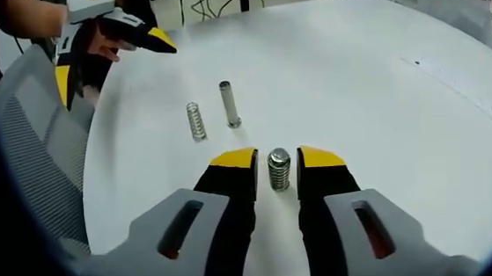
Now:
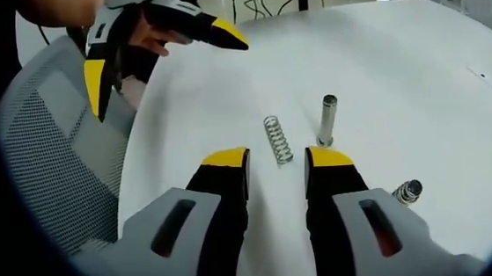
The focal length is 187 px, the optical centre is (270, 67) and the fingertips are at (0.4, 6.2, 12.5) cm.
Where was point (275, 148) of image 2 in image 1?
[193, 129]
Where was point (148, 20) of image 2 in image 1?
[102, 32]
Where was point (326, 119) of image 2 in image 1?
[227, 101]
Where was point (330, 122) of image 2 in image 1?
[231, 104]
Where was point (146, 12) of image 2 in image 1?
[100, 25]
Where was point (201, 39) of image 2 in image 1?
[142, 46]
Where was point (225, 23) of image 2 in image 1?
[159, 31]
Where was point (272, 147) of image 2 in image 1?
[191, 128]
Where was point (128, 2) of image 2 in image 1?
[86, 17]
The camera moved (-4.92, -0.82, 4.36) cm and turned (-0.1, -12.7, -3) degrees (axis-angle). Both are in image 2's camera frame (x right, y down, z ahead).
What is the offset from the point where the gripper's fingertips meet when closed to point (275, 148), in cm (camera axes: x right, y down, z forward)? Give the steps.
Match in image 1: (193, 129)
Lens distortion: too large to triangulate
Depth ~ 16.1 cm
Right of the camera ~ 0.4 cm
Down from the camera ~ 7.6 cm
From the fingertips = (right, down, depth) - fingertips = (0.4, 7.6, 16.1) - (0.4, 6.2, 12.5) = (0.0, 1.4, 3.6) cm
Between the fingers? no
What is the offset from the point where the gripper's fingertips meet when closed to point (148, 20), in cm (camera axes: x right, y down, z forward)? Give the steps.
Match in image 1: (102, 32)
Lens distortion: too large to triangulate
Depth ~ 18.8 cm
Right of the camera ~ -15.0 cm
Down from the camera ~ -5.7 cm
From the fingertips = (right, down, depth) - fingertips = (-15.0, -5.7, 18.8) - (0.4, 6.2, 12.5) = (-15.4, -11.9, 6.3) cm
Between the fingers? no
